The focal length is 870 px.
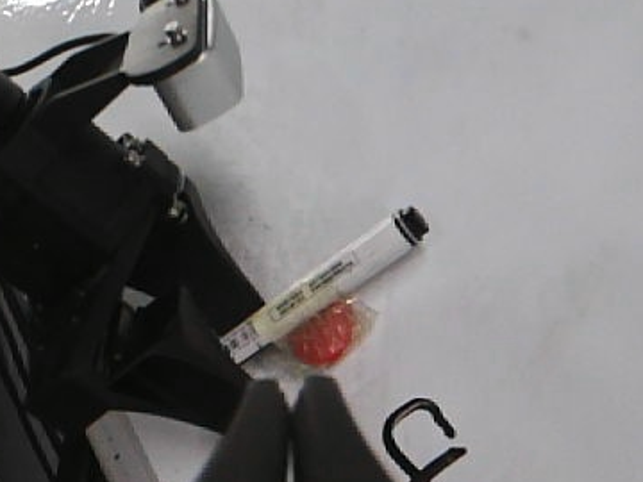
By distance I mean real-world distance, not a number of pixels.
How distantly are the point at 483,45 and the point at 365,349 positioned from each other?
0.137 m

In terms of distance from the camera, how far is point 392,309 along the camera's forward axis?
351 mm

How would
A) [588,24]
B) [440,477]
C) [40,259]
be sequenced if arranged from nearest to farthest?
[40,259], [440,477], [588,24]

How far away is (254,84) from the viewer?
42.6 cm

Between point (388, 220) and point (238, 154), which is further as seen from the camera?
point (238, 154)

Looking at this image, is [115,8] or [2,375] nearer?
[115,8]

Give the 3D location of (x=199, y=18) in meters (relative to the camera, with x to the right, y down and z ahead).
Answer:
(-0.037, -0.067, 0.261)

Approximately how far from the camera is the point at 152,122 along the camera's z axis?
452mm

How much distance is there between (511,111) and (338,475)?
286 mm

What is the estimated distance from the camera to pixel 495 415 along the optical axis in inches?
12.47

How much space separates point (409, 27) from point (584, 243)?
0.131 metres

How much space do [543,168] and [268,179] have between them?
0.127 meters

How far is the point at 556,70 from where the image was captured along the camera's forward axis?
13.73 inches

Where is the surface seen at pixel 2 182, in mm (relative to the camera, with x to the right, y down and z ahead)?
(-101, -18, 275)

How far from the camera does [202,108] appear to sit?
26.8 centimetres

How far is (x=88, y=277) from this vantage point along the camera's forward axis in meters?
0.297

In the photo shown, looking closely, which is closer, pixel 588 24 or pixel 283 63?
pixel 588 24

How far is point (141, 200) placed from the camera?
0.303 m

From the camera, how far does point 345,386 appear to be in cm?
35.0

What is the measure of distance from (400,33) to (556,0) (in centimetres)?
6.9

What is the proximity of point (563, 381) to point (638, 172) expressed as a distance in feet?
0.263

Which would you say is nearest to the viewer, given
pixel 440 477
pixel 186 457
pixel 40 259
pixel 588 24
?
pixel 40 259

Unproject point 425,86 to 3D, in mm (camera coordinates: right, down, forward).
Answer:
(45, -67, 377)
